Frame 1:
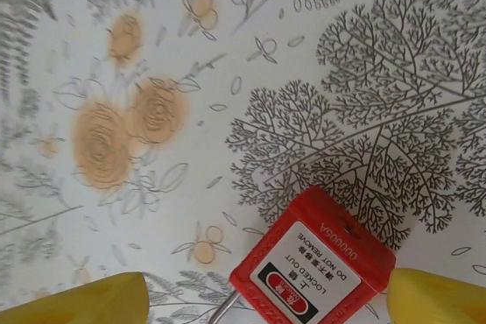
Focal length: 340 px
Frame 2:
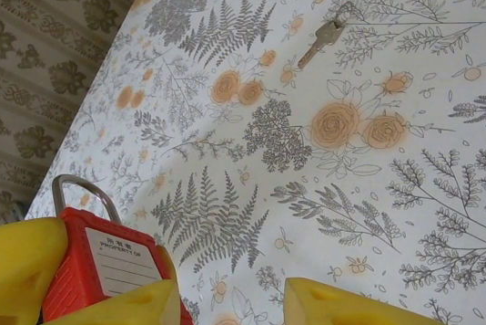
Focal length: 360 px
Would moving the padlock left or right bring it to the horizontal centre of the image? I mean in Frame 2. Right
